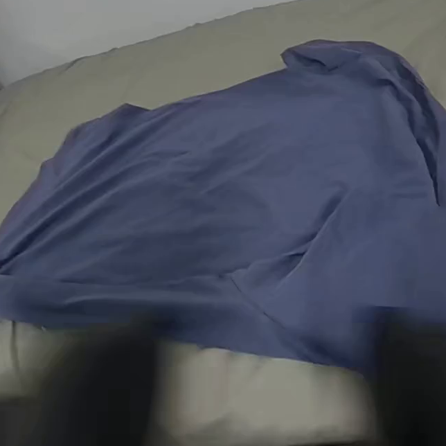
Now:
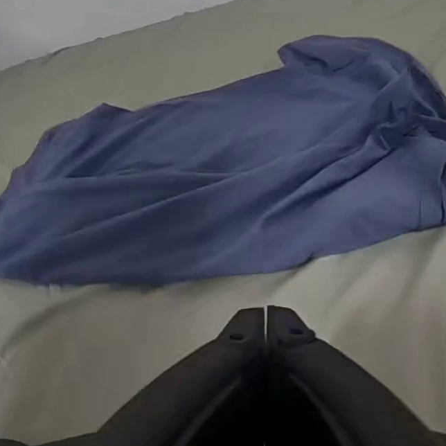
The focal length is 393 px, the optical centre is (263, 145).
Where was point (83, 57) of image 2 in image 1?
[100, 65]
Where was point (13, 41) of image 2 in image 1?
[30, 51]
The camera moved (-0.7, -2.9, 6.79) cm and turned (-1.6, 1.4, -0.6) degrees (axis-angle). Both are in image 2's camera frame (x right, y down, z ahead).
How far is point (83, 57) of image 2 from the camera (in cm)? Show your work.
Match in image 1: (100, 65)
Lens distortion: too large to triangulate
Estimated depth ~ 105.6 cm
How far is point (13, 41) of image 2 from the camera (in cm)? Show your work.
Match in image 1: (30, 51)
Lens distortion: too large to triangulate
Estimated depth ~ 136.1 cm
